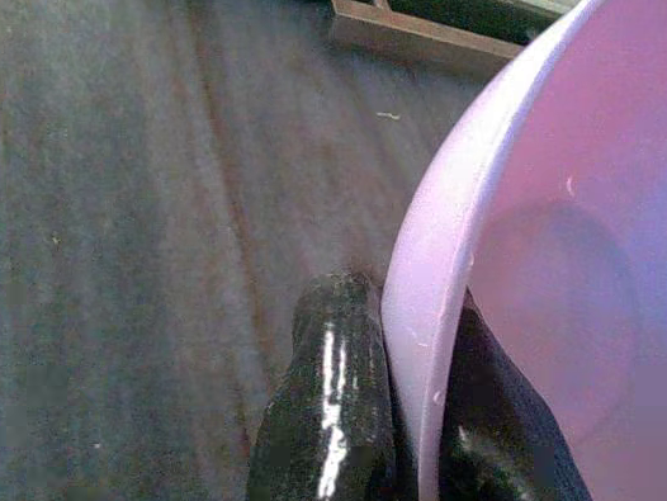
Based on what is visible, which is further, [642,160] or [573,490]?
[642,160]

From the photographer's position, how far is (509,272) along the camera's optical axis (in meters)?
0.119

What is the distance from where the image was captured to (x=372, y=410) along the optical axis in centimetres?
6.0

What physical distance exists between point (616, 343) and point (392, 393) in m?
0.094

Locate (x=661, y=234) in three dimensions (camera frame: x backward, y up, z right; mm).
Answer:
(-130, 4, 85)

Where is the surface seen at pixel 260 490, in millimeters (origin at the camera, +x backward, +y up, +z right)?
(-58, -27, -8)

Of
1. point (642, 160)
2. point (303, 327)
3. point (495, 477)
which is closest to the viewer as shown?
point (495, 477)

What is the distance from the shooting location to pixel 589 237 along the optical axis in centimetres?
12.6

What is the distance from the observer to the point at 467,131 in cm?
7.2

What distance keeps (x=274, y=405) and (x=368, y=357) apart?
0.013 m

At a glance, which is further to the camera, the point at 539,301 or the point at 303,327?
the point at 539,301

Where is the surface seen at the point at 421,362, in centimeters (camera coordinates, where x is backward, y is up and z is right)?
(-6.2, -1.4, 1.1)

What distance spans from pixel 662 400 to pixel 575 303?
41 millimetres

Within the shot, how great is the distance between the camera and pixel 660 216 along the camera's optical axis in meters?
0.128

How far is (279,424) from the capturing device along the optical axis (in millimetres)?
62

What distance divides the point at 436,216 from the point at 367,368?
0.022 m

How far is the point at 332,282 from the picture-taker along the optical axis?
0.268ft

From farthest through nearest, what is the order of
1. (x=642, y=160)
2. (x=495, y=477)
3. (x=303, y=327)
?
1. (x=642, y=160)
2. (x=303, y=327)
3. (x=495, y=477)

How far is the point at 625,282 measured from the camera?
131 millimetres

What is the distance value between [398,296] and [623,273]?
88 mm

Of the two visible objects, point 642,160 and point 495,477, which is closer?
point 495,477

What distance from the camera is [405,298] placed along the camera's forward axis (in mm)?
70
